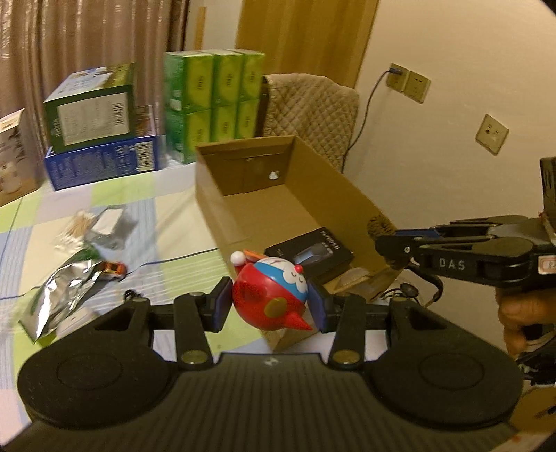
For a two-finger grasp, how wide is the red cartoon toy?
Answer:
0.040 m.
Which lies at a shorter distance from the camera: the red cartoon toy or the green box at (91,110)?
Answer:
The red cartoon toy.
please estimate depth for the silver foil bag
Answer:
0.274 m.
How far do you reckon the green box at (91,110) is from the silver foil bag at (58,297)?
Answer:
0.358 m.
